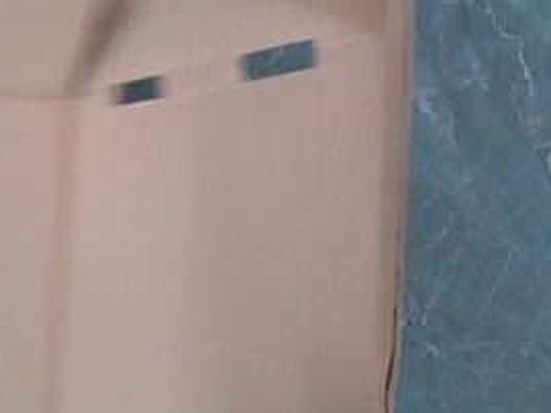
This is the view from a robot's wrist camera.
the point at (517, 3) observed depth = 23.6 centimetres
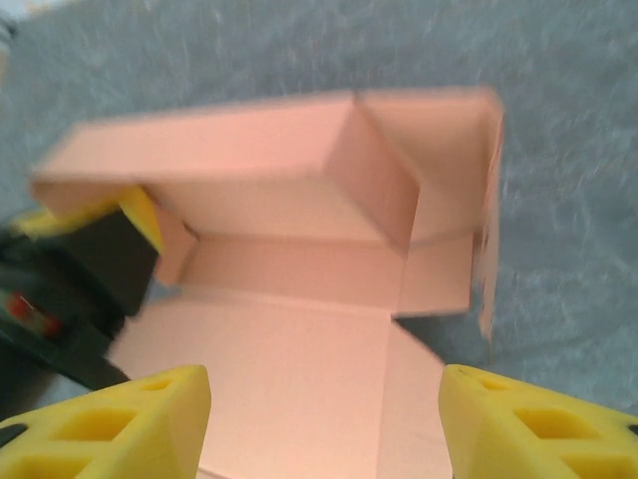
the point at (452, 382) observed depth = 8.6 centimetres
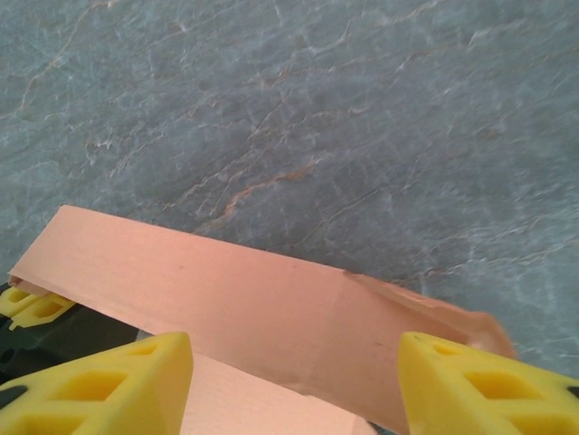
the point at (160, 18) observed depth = 35.8 centimetres
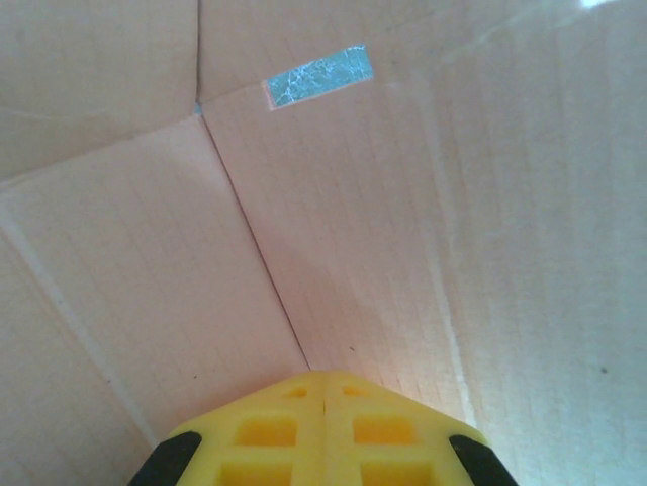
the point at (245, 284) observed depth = 8.7 centimetres
